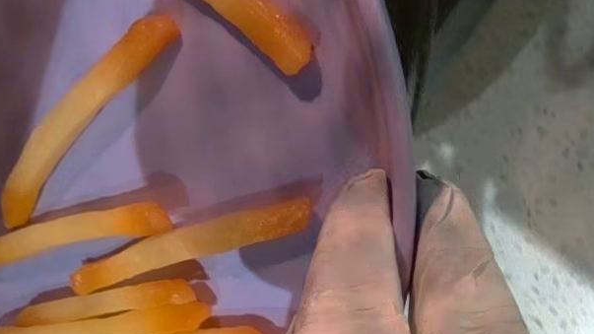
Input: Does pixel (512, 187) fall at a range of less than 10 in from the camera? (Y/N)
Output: Y
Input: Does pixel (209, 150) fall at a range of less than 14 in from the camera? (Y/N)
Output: Y
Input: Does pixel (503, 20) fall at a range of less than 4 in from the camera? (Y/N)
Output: N
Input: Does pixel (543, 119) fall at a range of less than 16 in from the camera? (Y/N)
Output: Y
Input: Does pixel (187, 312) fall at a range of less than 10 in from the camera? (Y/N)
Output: Y
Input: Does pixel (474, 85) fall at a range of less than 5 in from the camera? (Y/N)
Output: N
